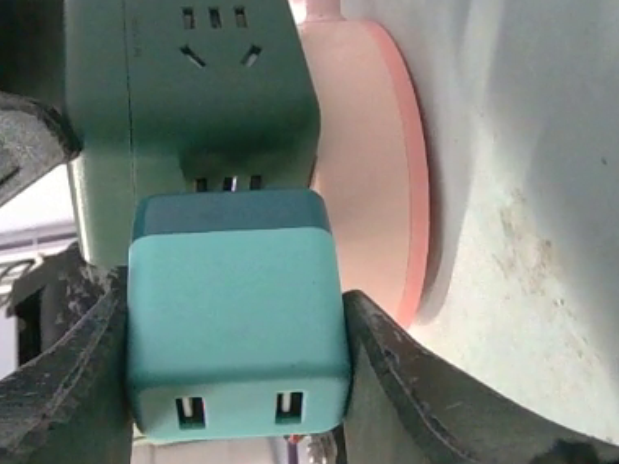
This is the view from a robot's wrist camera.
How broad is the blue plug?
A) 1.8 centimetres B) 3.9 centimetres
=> B) 3.9 centimetres
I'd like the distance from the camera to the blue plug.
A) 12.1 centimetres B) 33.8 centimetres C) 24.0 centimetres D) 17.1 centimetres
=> A) 12.1 centimetres
